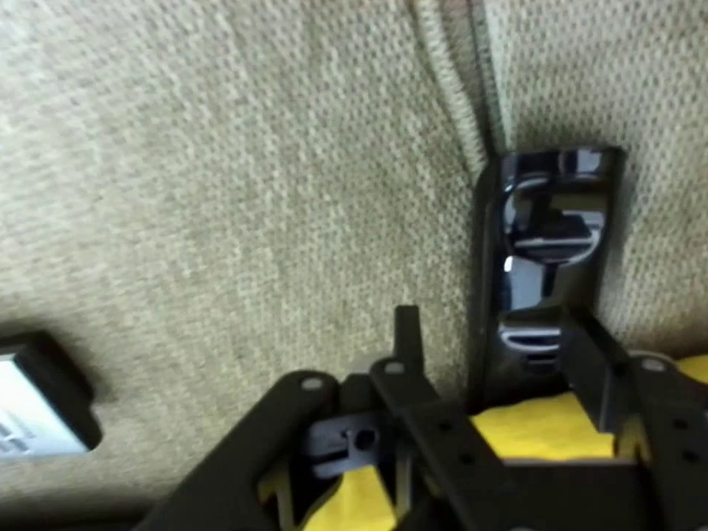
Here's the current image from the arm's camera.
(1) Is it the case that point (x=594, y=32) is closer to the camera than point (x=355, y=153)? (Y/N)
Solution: Y
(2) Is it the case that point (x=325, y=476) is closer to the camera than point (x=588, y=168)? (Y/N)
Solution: Y
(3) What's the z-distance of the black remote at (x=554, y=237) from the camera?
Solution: Roughly 6.6 inches.
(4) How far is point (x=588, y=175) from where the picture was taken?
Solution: It's 6.2 inches away.
